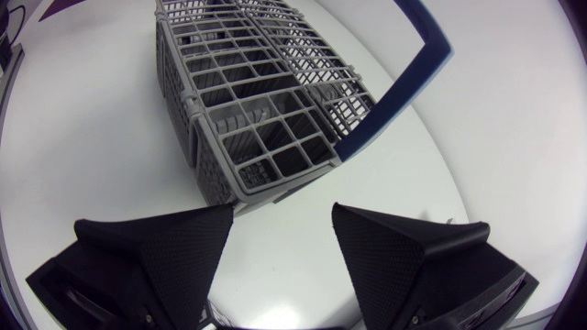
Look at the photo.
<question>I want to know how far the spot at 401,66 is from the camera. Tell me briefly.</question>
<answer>The camera sees the spot at 401,66 at a depth of 19.3 in.</answer>
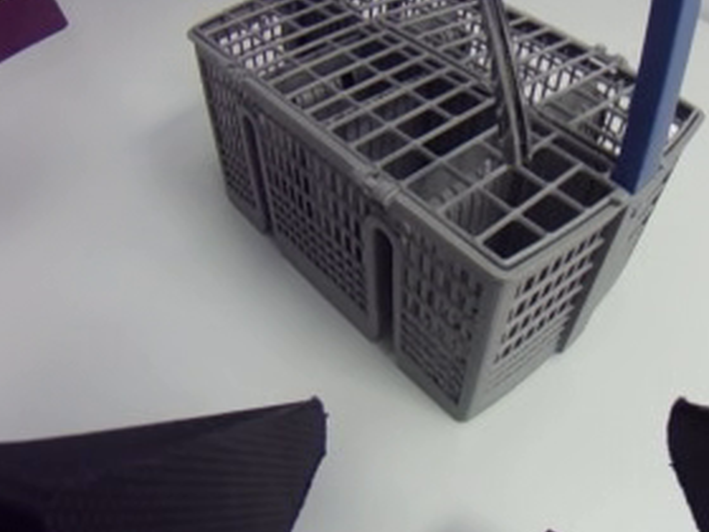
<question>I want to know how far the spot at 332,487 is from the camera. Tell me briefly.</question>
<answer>The camera sees the spot at 332,487 at a depth of 9.7 in.</answer>
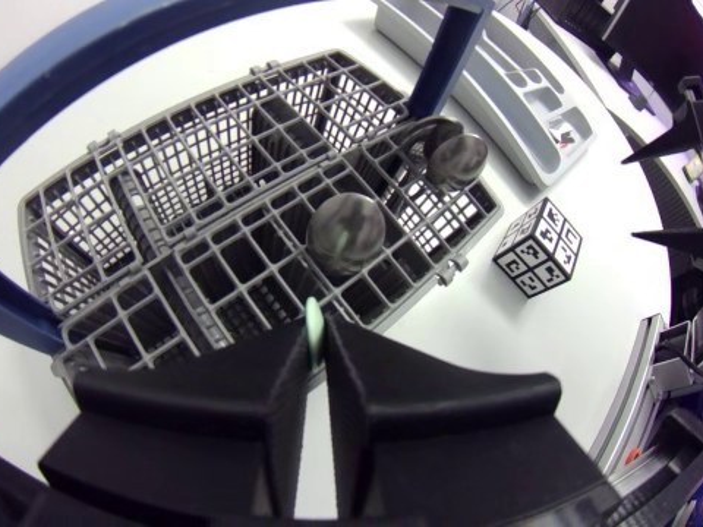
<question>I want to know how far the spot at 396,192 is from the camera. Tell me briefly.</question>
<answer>The camera sees the spot at 396,192 at a depth of 6.1 in.</answer>
